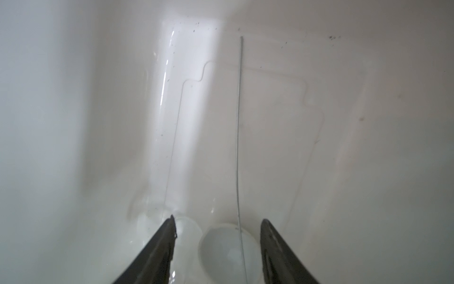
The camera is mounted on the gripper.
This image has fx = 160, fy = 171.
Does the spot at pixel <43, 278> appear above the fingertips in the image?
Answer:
No
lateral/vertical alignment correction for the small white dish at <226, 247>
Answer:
Right 0.010 m, then down 0.077 m
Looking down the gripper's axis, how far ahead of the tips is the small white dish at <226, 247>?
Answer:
0.035 m
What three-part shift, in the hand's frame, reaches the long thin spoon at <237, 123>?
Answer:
Right 0.021 m, then up 0.029 m, then forward 0.083 m
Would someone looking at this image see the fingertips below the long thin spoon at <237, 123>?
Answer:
Yes
